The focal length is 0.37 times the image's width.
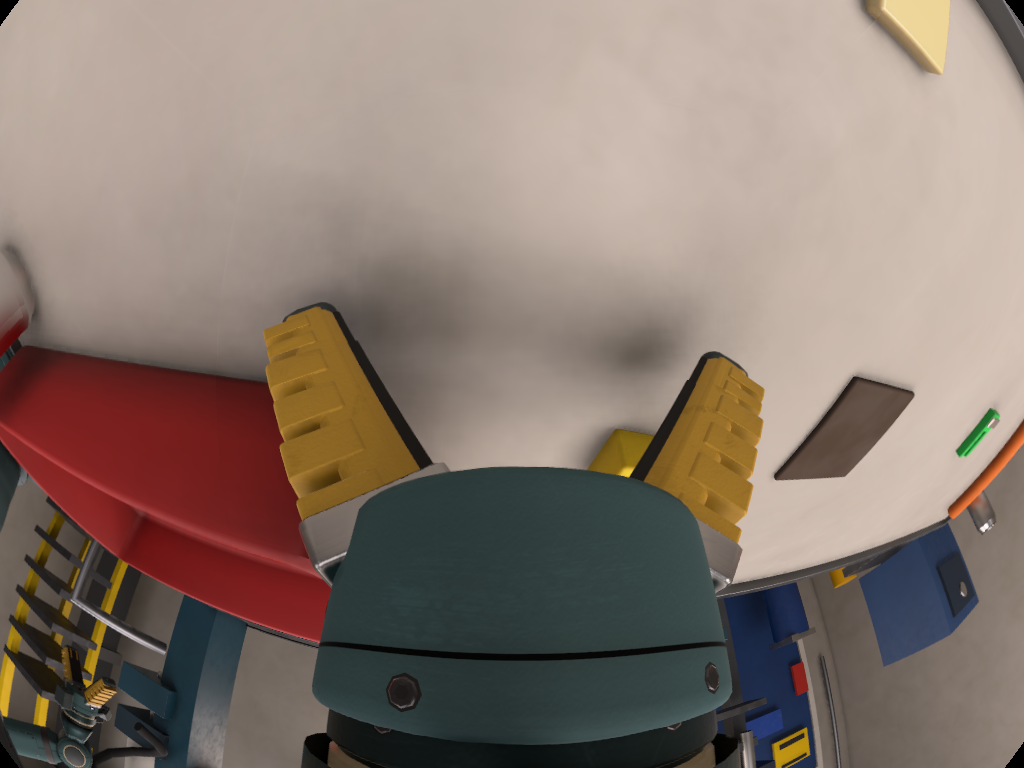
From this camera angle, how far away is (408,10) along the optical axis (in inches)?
2.47

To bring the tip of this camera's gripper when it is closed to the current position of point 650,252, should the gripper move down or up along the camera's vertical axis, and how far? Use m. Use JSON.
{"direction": "up", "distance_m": 0.036}

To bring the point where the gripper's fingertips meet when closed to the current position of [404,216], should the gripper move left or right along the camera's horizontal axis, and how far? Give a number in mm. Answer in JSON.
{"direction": "left", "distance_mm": 37}

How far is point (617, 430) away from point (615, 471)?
0.02 metres

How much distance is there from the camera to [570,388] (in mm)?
153

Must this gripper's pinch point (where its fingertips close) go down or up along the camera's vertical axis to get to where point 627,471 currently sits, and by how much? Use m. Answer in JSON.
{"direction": "down", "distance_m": 0.044}

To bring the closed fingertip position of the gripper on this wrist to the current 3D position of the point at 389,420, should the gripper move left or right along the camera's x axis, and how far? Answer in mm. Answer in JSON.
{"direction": "left", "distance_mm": 28}

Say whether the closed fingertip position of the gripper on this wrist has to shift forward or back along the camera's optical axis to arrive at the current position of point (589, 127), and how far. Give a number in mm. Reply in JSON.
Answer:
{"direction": "back", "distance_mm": 31}

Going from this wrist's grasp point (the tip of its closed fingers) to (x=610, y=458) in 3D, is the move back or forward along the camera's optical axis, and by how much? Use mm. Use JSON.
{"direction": "forward", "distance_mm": 48}

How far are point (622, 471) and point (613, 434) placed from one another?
2.1 cm

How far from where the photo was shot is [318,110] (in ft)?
0.26

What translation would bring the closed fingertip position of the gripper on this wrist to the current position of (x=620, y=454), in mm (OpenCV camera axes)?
(44, 38, 40)

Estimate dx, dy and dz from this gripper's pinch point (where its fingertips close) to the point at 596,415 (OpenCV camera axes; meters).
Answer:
(0.034, 0.021, 0.046)

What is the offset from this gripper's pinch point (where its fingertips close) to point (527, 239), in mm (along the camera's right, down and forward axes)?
(2, -38, -6)

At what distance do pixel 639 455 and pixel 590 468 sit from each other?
0.03 meters

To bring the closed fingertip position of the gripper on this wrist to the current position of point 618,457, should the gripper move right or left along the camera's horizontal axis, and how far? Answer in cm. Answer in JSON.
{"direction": "right", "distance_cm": 4.3}

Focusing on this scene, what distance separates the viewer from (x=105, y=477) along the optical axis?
89 millimetres

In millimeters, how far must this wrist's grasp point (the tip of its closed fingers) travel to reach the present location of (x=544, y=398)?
43

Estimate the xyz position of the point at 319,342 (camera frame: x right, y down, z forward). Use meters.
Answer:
(-0.048, -0.010, 0.086)

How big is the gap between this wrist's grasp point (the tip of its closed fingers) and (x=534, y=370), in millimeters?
30
